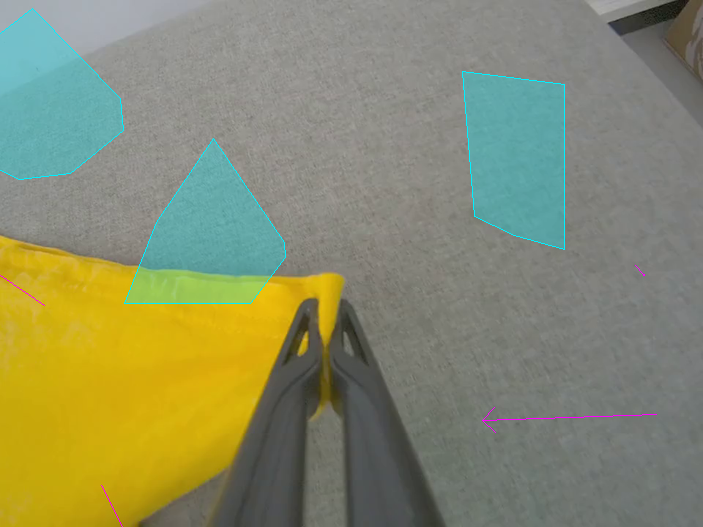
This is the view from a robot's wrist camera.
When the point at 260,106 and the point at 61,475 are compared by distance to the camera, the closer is the point at 61,475.
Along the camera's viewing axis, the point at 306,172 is 191 millimeters out.
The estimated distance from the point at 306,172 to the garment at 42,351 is 157 millimeters.
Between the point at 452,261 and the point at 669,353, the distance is 94 millimeters.
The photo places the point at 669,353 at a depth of 152 millimeters.
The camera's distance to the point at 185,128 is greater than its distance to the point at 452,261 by 42 millimeters.
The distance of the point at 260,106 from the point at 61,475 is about 209 millimeters.
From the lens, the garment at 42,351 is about 160 millimeters away.
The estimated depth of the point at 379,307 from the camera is 164 millimeters.
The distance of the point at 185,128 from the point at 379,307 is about 159 millimeters.
